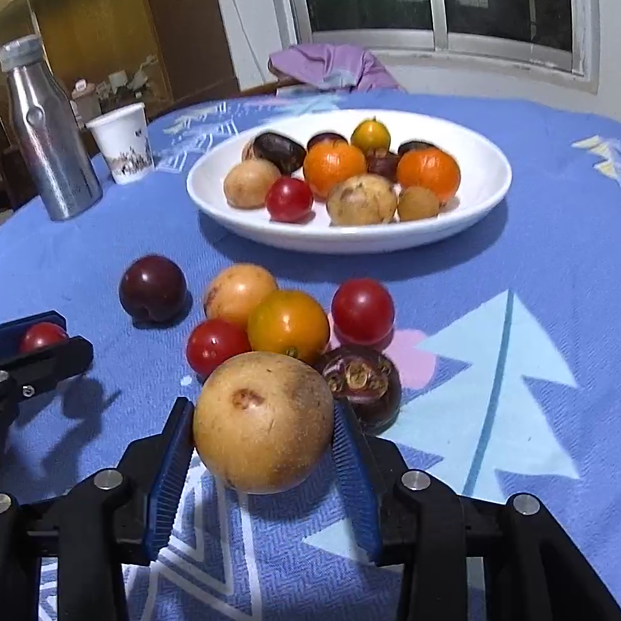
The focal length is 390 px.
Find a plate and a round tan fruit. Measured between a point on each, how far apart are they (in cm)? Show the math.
Plate: pixel (485, 167), depth ≈ 25.9 cm
Round tan fruit: pixel (263, 424), depth ≈ 10.1 cm
Difference across the image ≈ 23.1 cm
Depth difference = 25.9 − 10.1 = 15.8 cm
Total distance = √(difference across the image² + depth difference²) = √(23.1² + 15.8²) = 28.0 cm
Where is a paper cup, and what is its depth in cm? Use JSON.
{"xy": [121, 130], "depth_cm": 38.2}
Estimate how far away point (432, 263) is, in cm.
22.2
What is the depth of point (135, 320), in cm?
23.6
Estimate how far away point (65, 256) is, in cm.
32.2
